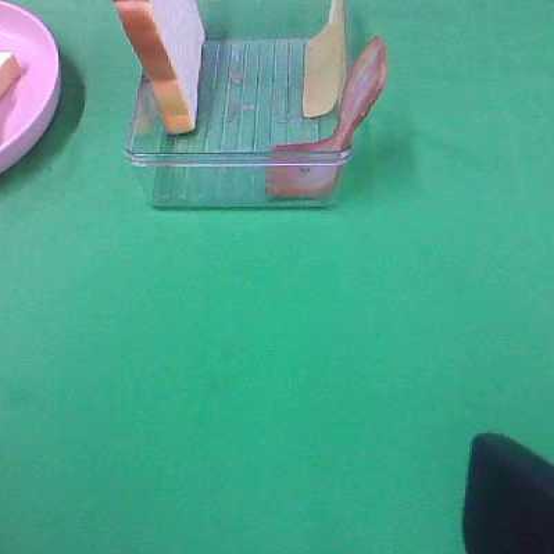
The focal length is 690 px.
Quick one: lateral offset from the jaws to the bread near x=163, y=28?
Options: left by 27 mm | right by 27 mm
left by 27 mm
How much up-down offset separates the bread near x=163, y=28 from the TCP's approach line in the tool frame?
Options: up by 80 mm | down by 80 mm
up by 80 mm
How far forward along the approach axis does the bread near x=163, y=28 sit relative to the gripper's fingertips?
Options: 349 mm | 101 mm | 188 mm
349 mm
